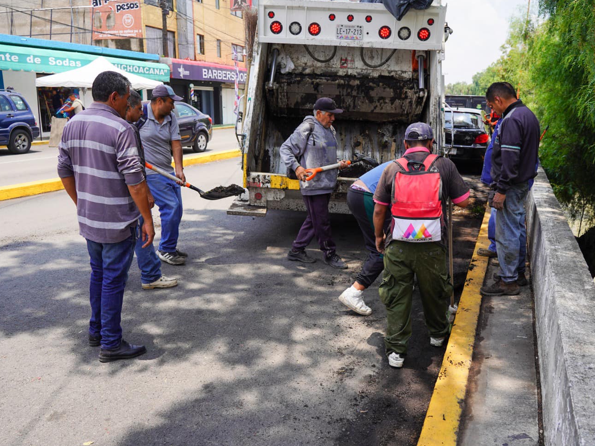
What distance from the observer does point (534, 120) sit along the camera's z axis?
417cm

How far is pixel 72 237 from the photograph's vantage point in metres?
6.57

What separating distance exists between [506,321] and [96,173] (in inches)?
118

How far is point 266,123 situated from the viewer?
7.00 meters

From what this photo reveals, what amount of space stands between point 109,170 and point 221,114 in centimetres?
3134

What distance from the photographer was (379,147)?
7322 mm

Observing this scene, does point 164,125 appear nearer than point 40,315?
No

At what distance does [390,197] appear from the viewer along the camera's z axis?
3.64m

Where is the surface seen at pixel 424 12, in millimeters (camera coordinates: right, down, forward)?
(1394, -2301, 5916)

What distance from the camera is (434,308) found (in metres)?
3.71

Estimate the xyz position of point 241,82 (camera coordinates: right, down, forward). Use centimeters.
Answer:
(-265, -665, 2581)

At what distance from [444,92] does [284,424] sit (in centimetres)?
515

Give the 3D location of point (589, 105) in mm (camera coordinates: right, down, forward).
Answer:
(2411, -966, 4441)

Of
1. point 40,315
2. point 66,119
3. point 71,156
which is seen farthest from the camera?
point 66,119

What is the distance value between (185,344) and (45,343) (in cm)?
97

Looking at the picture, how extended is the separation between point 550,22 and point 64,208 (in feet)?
22.9

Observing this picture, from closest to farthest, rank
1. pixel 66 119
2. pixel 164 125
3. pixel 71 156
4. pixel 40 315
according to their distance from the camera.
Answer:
pixel 71 156
pixel 40 315
pixel 164 125
pixel 66 119

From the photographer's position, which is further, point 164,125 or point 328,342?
point 164,125

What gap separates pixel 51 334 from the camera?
4.01 metres

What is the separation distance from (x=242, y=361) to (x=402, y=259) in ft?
4.12

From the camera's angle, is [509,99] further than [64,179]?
Yes

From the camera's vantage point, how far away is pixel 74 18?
89.7ft

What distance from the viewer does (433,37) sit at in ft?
19.5
